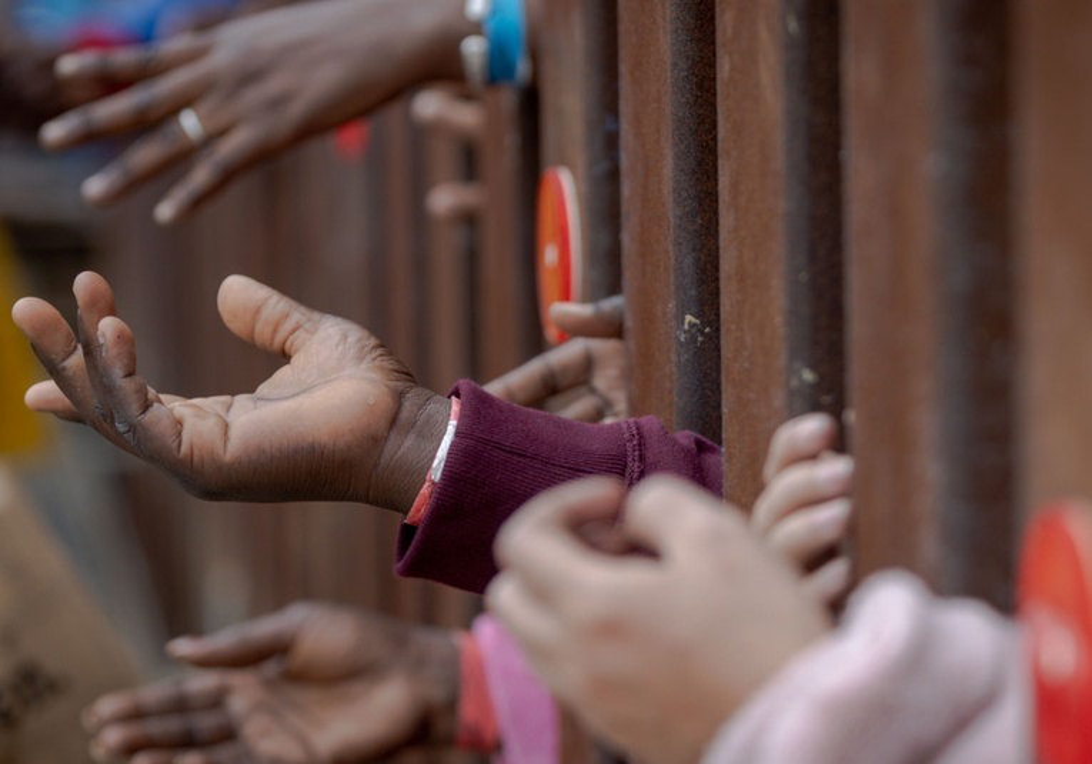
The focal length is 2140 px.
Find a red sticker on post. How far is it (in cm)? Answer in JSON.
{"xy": [558, 246], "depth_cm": 105.7}
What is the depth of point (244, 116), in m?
1.181
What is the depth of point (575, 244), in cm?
103.5
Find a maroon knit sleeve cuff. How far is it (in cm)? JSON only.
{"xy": [524, 471], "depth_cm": 79.6}
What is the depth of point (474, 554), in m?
0.799
